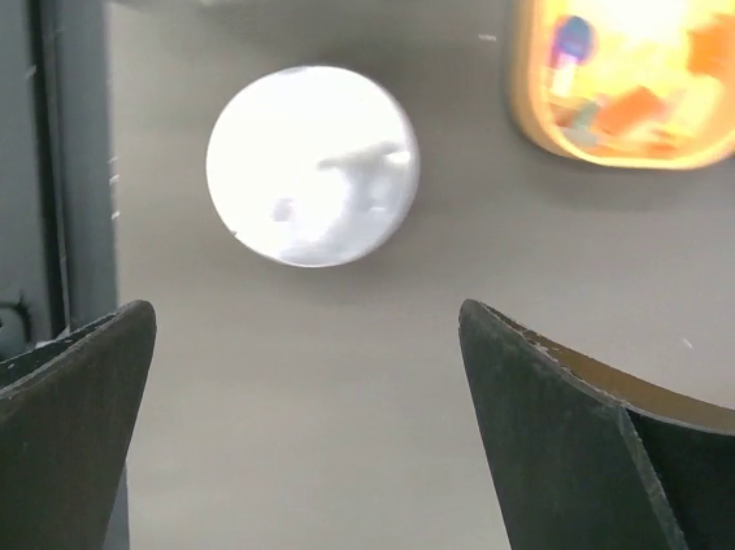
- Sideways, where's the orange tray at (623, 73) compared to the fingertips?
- 15.2 centimetres right
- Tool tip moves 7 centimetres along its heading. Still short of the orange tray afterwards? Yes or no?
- yes
